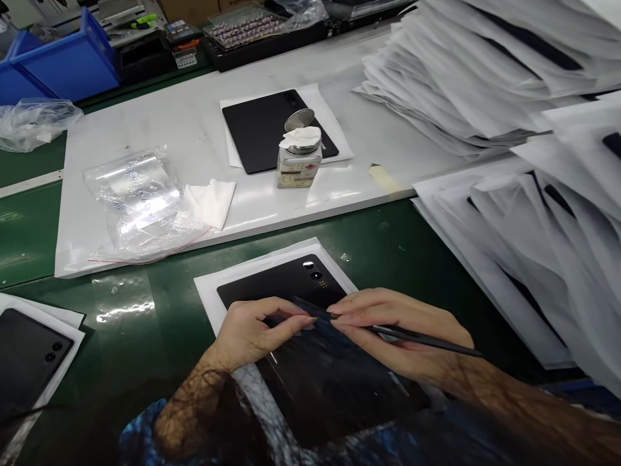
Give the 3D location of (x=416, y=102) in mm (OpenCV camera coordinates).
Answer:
(148, -265, 395)

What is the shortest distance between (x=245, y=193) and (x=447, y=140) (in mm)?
318

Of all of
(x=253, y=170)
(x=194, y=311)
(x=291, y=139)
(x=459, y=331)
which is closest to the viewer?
(x=459, y=331)

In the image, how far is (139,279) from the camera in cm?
26.6

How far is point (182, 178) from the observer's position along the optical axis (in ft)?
1.016

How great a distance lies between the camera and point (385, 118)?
0.431m

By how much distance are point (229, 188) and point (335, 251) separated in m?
0.216

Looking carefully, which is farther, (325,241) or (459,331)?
(325,241)

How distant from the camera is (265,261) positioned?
0.306m

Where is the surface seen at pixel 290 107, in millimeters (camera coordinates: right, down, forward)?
(-36, -316, 401)

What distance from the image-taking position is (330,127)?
1.276ft

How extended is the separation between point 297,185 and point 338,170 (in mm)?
80

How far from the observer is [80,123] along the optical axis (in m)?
0.330

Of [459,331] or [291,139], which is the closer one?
[459,331]

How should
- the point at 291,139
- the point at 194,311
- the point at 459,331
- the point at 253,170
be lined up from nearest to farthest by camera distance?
the point at 459,331, the point at 291,139, the point at 194,311, the point at 253,170

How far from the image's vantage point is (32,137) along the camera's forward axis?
0.941 ft

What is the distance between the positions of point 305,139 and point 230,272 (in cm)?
24.3

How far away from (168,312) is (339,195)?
355 millimetres

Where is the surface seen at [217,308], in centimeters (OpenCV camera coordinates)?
(-12.4, 14.2, 26.7)

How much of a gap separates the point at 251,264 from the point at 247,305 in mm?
92

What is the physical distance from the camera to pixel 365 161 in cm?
38.2

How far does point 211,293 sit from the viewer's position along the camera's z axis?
0.268 metres

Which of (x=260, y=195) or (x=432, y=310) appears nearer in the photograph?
(x=432, y=310)
